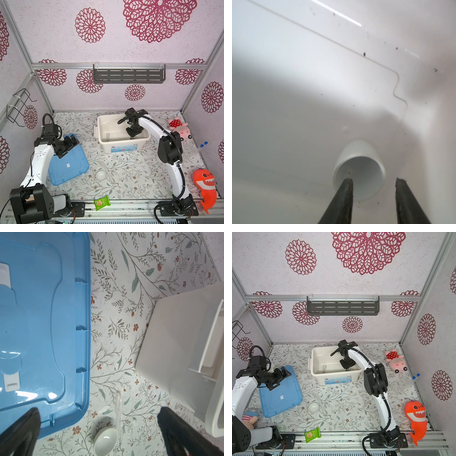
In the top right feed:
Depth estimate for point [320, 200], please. 183 millimeters
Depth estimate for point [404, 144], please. 152 millimeters
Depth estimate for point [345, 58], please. 126 millimeters
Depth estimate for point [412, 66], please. 124 millimeters
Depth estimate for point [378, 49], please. 122 millimeters
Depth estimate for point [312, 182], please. 175 millimeters
